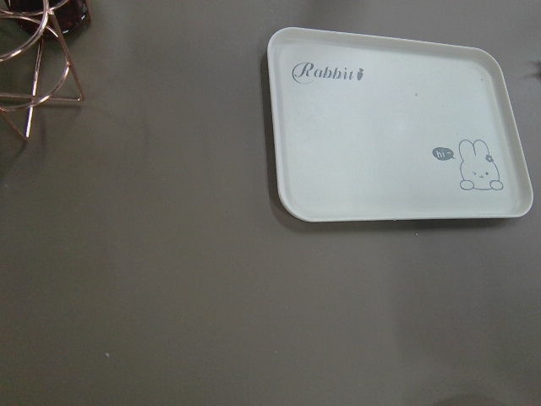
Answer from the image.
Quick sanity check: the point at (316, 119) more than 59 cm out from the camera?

no

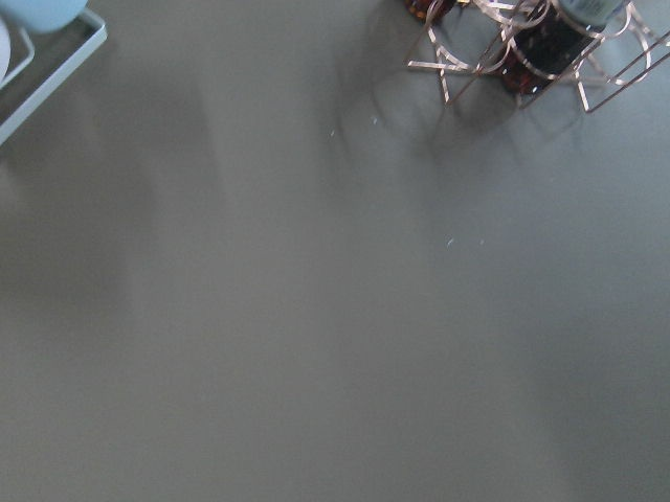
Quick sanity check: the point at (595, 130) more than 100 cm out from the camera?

no

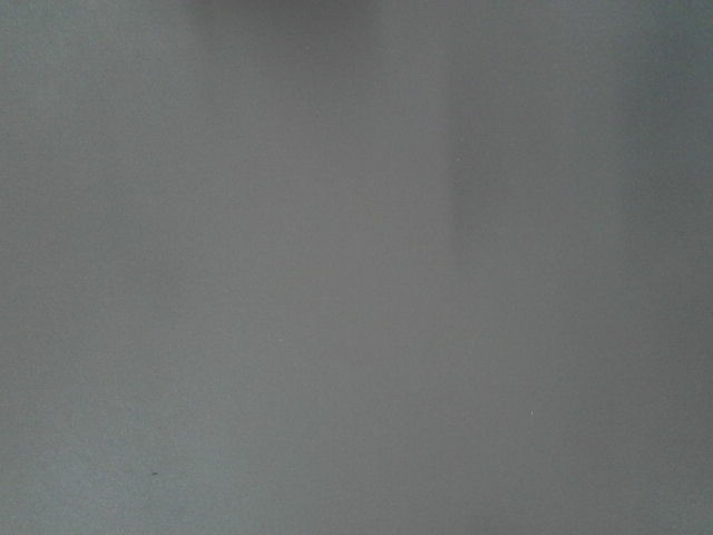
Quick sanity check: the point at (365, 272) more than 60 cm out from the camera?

no

